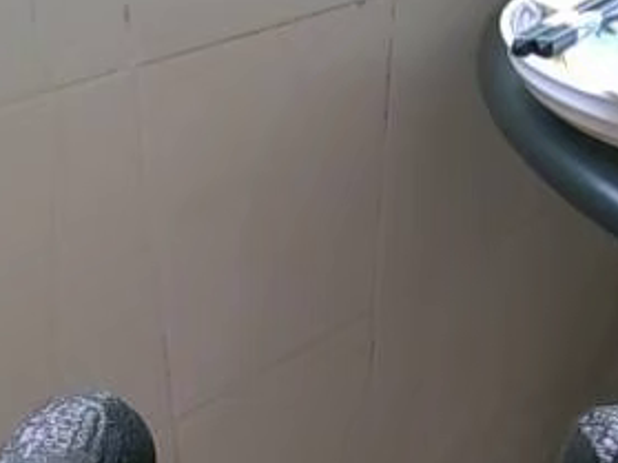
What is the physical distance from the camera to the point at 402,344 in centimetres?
70.1

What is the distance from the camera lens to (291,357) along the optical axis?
0.606 meters

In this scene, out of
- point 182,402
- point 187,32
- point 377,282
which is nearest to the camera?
point 187,32

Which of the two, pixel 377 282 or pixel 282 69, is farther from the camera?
pixel 377 282

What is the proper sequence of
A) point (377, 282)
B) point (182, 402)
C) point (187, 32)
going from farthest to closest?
point (377, 282), point (182, 402), point (187, 32)

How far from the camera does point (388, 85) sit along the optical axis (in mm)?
564

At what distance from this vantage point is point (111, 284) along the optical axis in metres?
0.469

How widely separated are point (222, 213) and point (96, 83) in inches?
4.59

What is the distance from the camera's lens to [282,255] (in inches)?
21.90

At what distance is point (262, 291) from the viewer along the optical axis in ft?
1.824

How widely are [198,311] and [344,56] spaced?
16.9cm

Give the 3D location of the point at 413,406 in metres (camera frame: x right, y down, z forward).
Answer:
(0.089, 0.151, 0.756)

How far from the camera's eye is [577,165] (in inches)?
15.01

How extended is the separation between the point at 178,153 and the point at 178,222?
0.039 meters

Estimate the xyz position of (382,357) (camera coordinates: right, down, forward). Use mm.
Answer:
(56, 99, 688)

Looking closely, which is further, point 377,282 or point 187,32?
point 377,282

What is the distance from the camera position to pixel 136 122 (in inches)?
17.42

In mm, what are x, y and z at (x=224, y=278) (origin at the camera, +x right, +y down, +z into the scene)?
(-50, 29, 529)

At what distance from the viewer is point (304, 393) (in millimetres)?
634

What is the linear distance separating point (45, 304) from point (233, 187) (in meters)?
0.124

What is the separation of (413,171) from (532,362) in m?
0.349

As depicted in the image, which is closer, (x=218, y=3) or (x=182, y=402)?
(x=218, y=3)

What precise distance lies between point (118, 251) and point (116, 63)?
98mm
